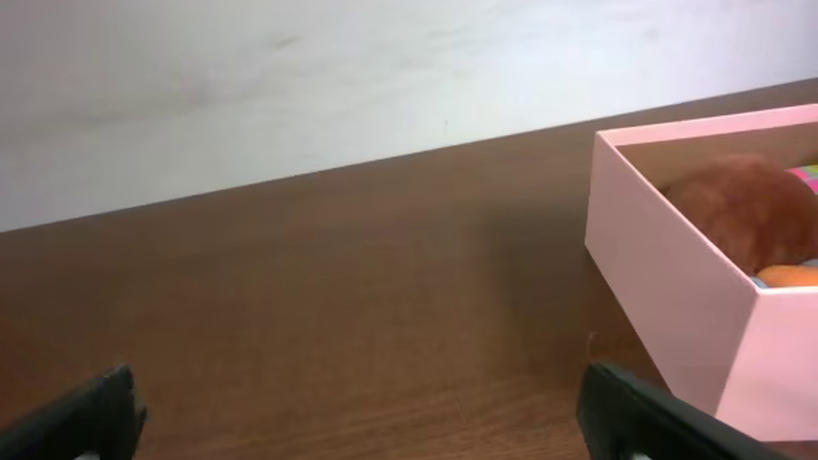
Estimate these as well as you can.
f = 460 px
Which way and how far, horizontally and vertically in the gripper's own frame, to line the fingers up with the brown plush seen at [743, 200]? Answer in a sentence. To line the gripper up with the brown plush seen at [743, 200] in its own frame, it should move 0.242 m to the right and 0.042 m down.
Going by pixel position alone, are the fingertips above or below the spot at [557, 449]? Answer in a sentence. In the picture, the fingertips are above the spot at [557, 449].
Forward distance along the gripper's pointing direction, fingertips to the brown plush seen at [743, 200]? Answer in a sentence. The approach depth from the fingertips to the brown plush seen at [743, 200] is about 0.199 m.
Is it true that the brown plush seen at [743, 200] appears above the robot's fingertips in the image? Yes.
